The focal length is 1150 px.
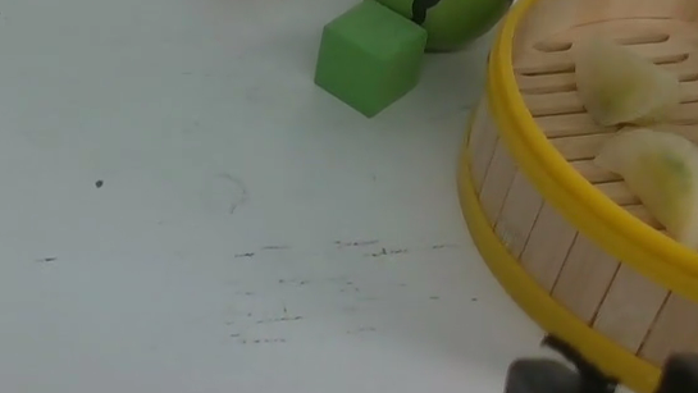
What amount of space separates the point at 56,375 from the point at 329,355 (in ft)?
0.326

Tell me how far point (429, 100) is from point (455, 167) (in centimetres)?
4.5

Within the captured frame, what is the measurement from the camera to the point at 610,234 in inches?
16.27

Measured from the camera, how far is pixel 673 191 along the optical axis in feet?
1.487

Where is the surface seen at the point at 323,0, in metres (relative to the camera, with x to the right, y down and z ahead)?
(-0.013, -0.101, 0.600)

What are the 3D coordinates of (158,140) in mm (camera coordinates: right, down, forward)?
(-83, -25, 500)

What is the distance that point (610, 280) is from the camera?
0.423 meters

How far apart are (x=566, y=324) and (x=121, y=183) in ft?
0.602

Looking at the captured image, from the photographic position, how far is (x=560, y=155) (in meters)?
0.436

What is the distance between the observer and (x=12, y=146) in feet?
1.579

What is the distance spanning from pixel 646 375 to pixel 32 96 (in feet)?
0.911

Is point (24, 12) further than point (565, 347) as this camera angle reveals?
Yes

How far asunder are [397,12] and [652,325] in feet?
0.630

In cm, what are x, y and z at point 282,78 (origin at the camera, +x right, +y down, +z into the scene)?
(-3.1, -5.6, 54.7)

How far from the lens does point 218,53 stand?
21.80 inches

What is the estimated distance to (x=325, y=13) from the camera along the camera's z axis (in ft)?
1.942

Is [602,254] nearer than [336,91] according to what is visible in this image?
Yes

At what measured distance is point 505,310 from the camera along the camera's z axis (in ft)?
1.514

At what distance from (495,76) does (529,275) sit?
81 millimetres

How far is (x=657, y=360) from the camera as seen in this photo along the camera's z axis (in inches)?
17.00
